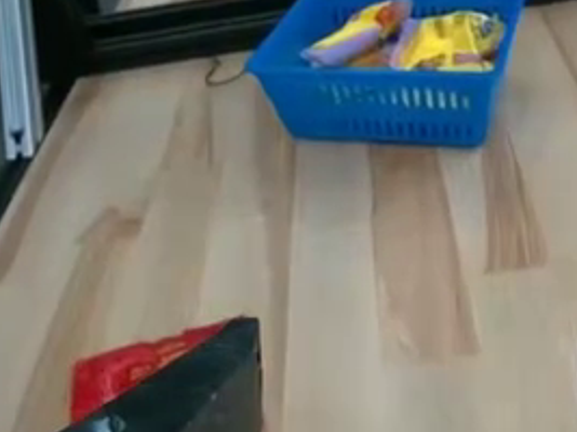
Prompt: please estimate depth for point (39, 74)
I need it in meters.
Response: 0.562

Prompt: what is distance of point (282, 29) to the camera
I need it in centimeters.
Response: 46.0

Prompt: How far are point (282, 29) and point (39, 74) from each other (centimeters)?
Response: 21.0

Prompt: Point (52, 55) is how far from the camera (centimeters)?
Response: 57.4

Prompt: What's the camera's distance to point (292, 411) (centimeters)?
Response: 29.7

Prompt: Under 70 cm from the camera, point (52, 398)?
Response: Yes.

